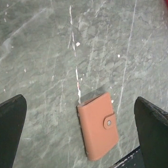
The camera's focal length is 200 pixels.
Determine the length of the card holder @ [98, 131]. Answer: 12 centimetres
